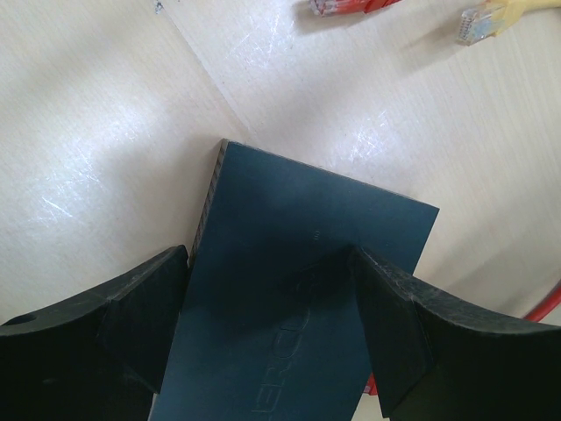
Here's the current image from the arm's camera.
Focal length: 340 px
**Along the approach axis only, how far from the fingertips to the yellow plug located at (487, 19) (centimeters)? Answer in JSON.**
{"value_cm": 8.4}

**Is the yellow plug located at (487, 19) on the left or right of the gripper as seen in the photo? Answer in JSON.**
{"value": "right"}

